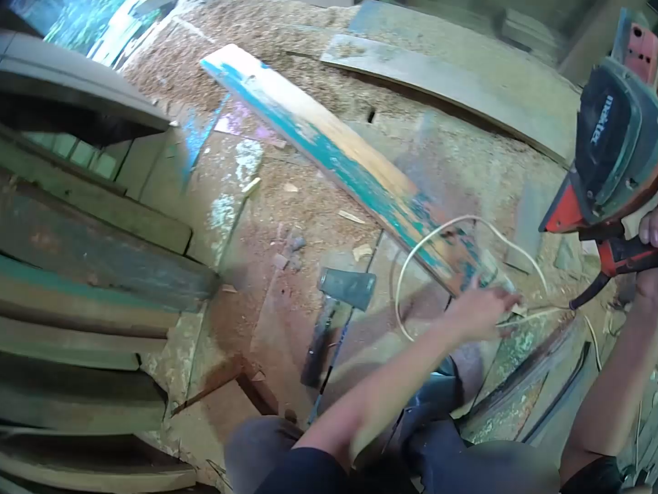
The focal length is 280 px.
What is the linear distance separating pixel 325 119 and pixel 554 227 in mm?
472

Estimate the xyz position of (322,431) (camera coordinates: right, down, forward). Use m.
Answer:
(-0.012, 0.193, 0.250)

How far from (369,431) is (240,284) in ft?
1.45

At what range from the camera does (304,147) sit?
1.863 ft

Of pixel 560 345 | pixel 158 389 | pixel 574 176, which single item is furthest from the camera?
pixel 158 389

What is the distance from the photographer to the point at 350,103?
624 millimetres

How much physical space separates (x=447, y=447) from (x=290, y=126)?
0.64 meters

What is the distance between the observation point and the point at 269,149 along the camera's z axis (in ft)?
2.07

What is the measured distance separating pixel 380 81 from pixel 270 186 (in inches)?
14.41

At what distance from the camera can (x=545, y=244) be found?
513 millimetres

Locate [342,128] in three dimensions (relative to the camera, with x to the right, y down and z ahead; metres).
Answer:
(0.023, -0.244, 0.544)

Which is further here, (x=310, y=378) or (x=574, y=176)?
(x=310, y=378)

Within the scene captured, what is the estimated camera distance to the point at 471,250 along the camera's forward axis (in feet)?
1.64

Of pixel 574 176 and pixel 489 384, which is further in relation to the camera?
pixel 489 384

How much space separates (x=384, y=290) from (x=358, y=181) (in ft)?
0.75

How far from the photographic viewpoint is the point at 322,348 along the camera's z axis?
22.23 inches

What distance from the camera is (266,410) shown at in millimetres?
567

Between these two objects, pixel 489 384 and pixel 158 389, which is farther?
pixel 158 389

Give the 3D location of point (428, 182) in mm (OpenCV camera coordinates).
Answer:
(217, -143, 583)

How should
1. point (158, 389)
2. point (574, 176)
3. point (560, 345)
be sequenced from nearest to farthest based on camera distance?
point (574, 176) → point (560, 345) → point (158, 389)

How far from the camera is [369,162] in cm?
53.6

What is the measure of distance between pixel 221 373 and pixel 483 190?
759 mm

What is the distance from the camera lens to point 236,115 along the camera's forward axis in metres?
0.65
